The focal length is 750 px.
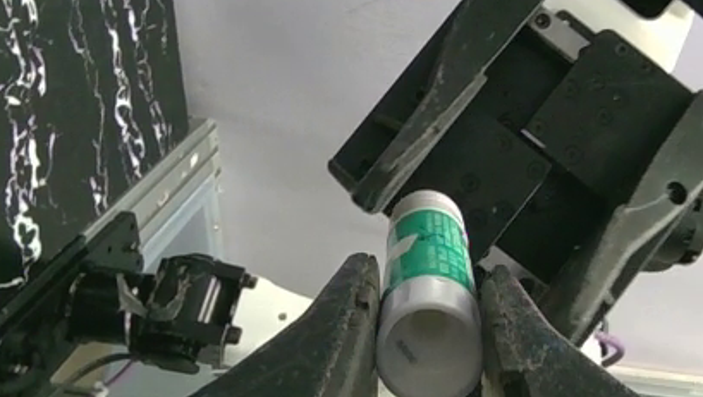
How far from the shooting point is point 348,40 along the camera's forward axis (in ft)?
2.578

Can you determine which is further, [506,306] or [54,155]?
[54,155]

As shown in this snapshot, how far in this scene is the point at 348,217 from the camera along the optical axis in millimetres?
907

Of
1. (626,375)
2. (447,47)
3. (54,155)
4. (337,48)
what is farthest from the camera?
(626,375)

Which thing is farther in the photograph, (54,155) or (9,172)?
(54,155)

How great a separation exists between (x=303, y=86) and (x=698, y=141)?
0.628 m

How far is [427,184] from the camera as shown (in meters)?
0.253

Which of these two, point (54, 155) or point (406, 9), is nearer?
point (54, 155)

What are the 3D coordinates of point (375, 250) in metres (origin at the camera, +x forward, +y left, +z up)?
(0.922, -0.033, -0.063)

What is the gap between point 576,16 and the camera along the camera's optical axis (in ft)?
0.869

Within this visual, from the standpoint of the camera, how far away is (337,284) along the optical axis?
0.122 m

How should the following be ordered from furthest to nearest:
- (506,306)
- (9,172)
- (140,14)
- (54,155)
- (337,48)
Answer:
(337,48), (140,14), (54,155), (9,172), (506,306)

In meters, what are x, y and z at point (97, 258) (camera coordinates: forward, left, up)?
(0.673, 0.216, -0.051)

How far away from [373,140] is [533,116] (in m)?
0.056

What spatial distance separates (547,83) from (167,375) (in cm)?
66.9

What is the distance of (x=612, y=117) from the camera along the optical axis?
0.816ft

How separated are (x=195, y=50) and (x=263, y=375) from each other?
0.777m

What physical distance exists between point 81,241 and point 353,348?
0.604 meters

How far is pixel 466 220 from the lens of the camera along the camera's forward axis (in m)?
0.250

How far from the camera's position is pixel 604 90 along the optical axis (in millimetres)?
250

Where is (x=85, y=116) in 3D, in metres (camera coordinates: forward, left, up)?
(0.647, 0.219, 0.070)

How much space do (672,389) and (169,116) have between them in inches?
25.99

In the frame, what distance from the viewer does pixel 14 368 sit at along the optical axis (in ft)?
1.923
